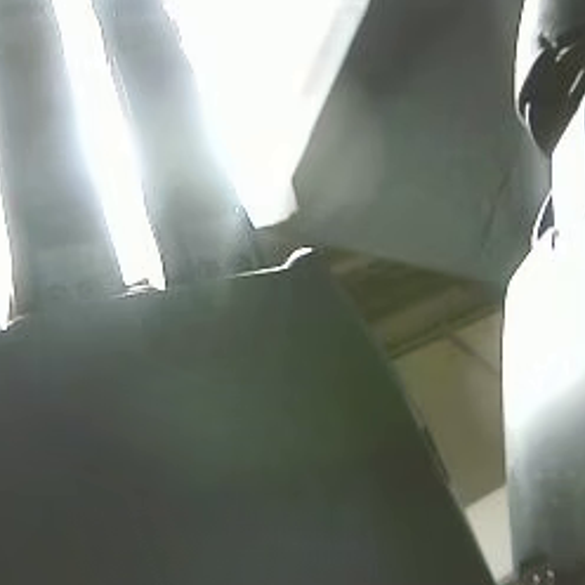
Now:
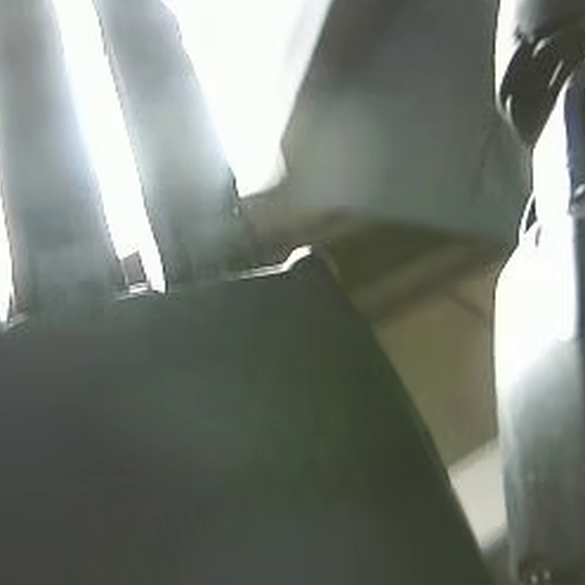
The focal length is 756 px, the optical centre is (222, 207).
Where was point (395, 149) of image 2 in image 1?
[407, 189]
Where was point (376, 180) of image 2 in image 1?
[387, 218]
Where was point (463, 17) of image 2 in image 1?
[480, 63]
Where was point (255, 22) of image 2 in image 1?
[276, 59]
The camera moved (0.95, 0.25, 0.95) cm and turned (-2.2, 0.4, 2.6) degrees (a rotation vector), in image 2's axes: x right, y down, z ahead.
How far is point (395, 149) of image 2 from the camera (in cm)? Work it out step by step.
In image 1: (407, 189)
Lens distortion: small
Corrected for the turn = (407, 189) rotated by (2.2, -0.4, -2.6) degrees = (400, 152)
Parallax in x = 400 - 395 = 5 px, too small to triangulate
Estimated depth ~ 94.2 cm
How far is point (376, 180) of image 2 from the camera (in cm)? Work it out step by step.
In image 1: (387, 218)
Lens distortion: small
Corrected for the turn = (387, 218) rotated by (2.2, -0.4, -2.6) degrees = (381, 182)
Parallax in x = 381 - 376 = 5 px, too small to triangulate
Estimated depth ~ 97.5 cm
